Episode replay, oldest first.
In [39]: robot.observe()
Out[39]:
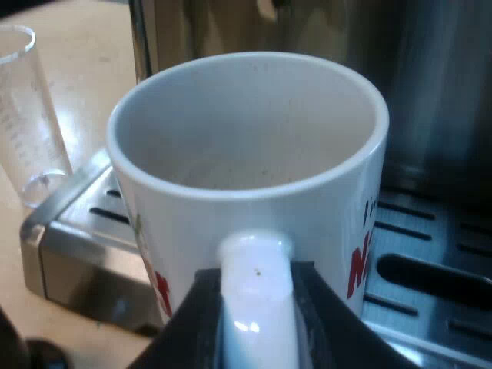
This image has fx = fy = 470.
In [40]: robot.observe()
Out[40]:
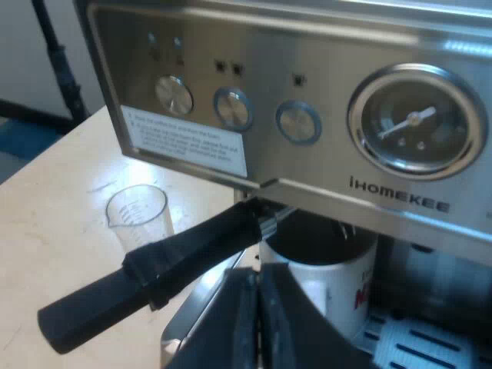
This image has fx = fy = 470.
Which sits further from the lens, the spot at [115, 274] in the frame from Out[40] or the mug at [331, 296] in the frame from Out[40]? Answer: the mug at [331, 296] in the frame from Out[40]
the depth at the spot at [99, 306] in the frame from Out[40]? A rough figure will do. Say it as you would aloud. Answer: twenty-two centimetres
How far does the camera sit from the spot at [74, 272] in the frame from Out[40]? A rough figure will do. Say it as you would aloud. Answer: forty-nine centimetres
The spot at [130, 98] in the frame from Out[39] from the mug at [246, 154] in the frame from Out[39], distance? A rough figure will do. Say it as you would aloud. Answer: five centimetres
